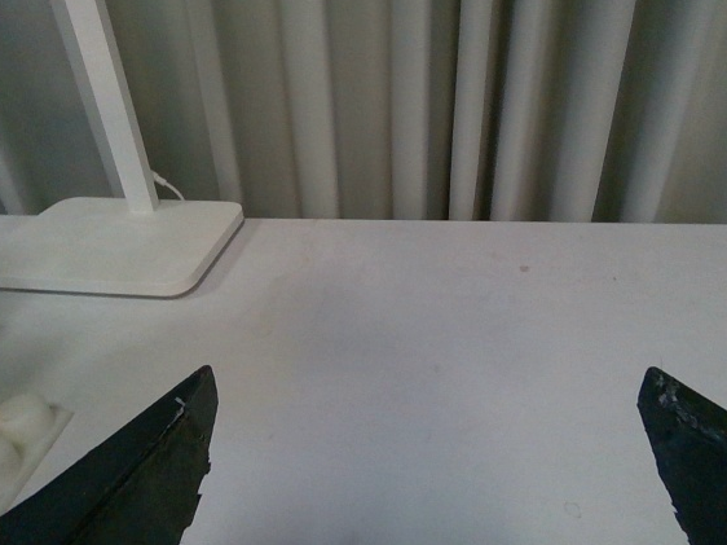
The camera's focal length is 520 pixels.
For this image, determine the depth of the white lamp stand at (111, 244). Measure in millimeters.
Roughly 495 mm from the viewpoint.
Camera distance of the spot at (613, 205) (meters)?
Close to 0.549 m.
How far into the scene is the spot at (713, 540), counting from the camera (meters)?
0.080 m.
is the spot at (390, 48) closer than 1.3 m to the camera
yes
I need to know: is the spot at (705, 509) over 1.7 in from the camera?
yes
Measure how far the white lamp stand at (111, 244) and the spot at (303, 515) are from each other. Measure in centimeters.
I get 34.6 cm.
